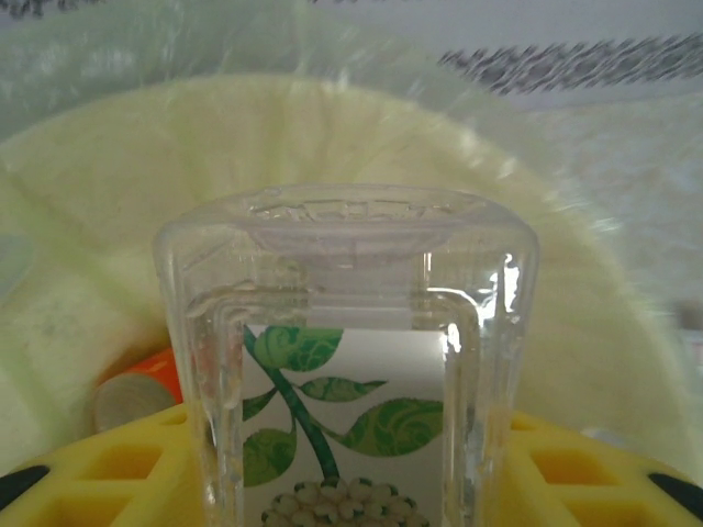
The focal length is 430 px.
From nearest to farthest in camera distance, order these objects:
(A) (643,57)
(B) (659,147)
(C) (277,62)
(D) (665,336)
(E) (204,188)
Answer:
1. (D) (665,336)
2. (C) (277,62)
3. (E) (204,188)
4. (A) (643,57)
5. (B) (659,147)

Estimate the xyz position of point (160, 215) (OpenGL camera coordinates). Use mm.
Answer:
(-88, 25, -208)

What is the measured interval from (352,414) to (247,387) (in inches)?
0.63

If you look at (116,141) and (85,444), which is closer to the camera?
(85,444)

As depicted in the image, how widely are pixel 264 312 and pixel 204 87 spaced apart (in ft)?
0.427

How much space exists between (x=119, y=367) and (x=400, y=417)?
0.258m

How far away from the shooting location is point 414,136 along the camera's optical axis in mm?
169

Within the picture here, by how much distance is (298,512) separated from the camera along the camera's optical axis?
0.204ft

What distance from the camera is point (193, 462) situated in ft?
0.239

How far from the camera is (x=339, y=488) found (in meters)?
0.062

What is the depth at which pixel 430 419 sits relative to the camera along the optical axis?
0.064m

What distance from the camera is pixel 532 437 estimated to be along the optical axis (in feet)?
0.244

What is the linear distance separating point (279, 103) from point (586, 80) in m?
0.496

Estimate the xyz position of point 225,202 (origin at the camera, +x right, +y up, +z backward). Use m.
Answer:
(-0.059, 0.032, -0.217)

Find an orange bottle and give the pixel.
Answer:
[132,390]

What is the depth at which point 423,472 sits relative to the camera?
0.206 feet

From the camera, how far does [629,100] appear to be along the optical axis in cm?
57.6

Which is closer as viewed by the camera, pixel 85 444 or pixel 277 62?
pixel 85 444

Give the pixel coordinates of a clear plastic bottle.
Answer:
(346, 329)
